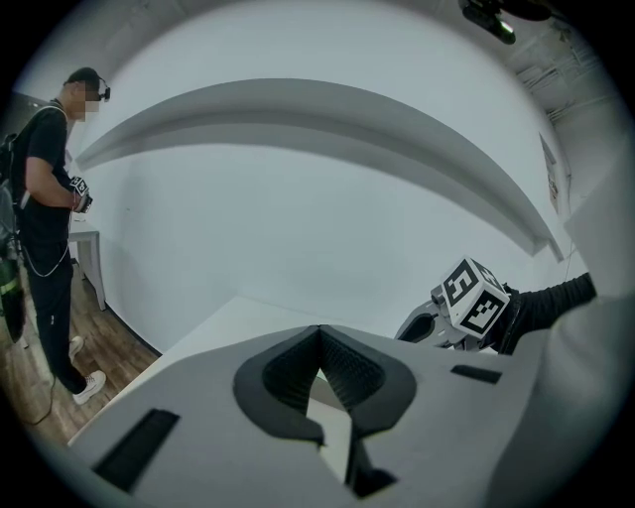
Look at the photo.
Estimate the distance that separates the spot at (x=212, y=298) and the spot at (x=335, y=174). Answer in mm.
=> Just about 672 mm.
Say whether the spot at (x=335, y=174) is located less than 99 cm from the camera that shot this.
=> yes
